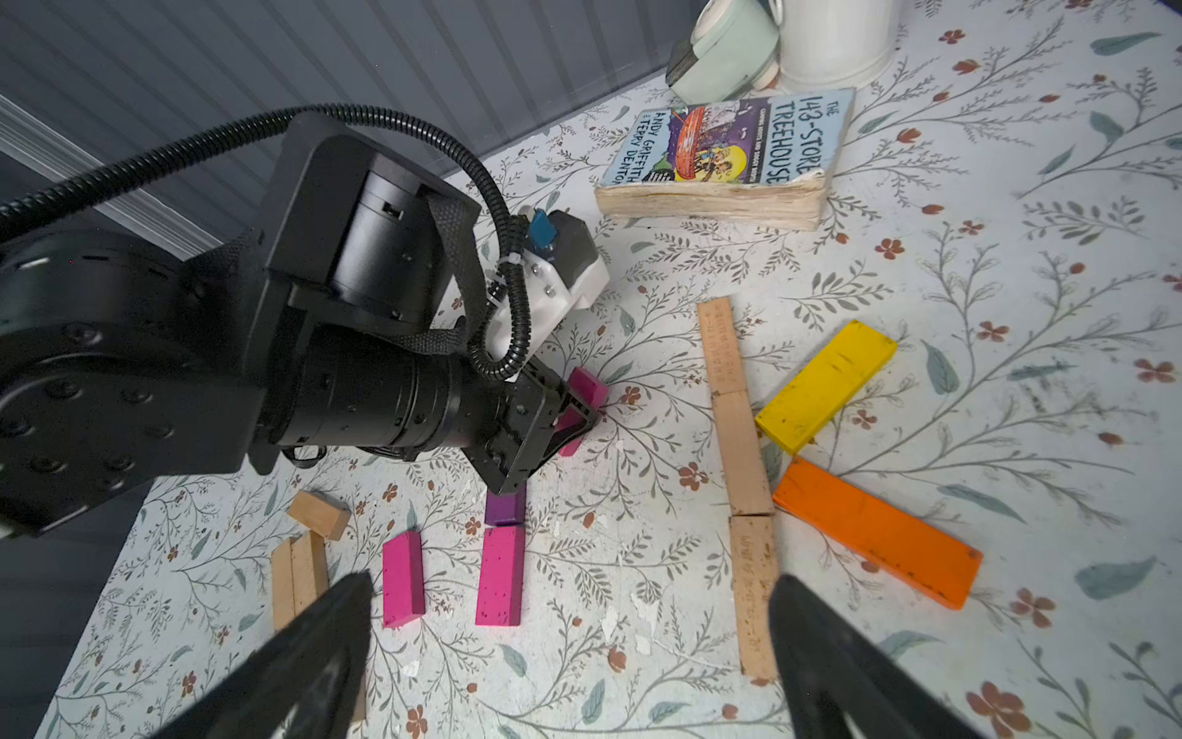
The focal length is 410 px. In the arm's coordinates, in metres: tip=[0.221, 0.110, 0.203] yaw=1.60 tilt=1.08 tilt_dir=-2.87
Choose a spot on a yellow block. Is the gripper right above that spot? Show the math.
Yellow block: pixel (825, 383)
Going straight down, the gripper lands at: (711, 628)
Gap right in the picture ~ 0.094 m
Gap up in the picture ~ 0.123 m
Picture right, in the arm's axes = (cos(yaw), sin(yaw)) = (cos(1.60), sin(1.60)) = (-0.029, 1.000)
Picture up, in the arm's axes = (-sin(yaw), cos(yaw)) = (-1.000, -0.029)
Move = gap right * picture right + gap up * picture up = 0.094 * (-0.029, 1.000) + 0.123 * (-1.000, -0.029) = (-0.126, 0.090) m
New position = tip + move = (0.221, 0.110) + (-0.126, 0.090) = (0.095, 0.200) m
Length of the move = sqrt((-0.126)**2 + 0.090**2) = 0.155 m
Lined up (within 0.02 m)? 0.155 >= 0.02, so no
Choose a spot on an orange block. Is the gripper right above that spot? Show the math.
Orange block: pixel (875, 530)
Going straight down, the gripper lands at: (711, 628)
Gap right in the picture ~ 0.095 m
Gap up in the picture ~ 0.041 m
Picture right, in the arm's axes = (cos(yaw), sin(yaw)) = (cos(1.60), sin(1.60)) = (-0.029, 1.000)
Picture up, in the arm's axes = (-sin(yaw), cos(yaw)) = (-1.000, -0.029)
Move = gap right * picture right + gap up * picture up = 0.095 * (-0.029, 1.000) + 0.041 * (-1.000, -0.029) = (-0.044, 0.094) m
New position = tip + move = (0.221, 0.110) + (-0.044, 0.094) = (0.177, 0.204) m
Length of the move = sqrt((-0.044)**2 + 0.094**2) = 0.104 m
Lined up (within 0.02 m)? 0.104 >= 0.02, so no
